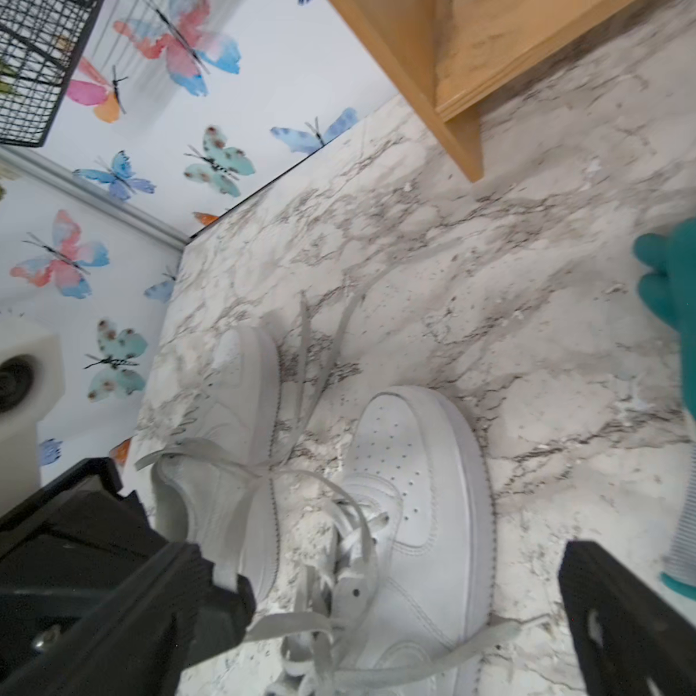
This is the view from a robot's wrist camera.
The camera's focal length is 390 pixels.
Prompt: State the gripper-frame displacement from the fingertips to the shoe near (x=397, y=598). In cm, please.
Response: Right 1.3cm, down 12.0cm, forward 6.9cm.

Prompt: State whether the white sneaker near (x=231, y=414) appears left or right of the gripper.
Response: Left.

Prompt: What advance is still needed to bring the fingertips level with the white sneaker near (x=231, y=414)? In cm, please.
Response: ~25.6cm.

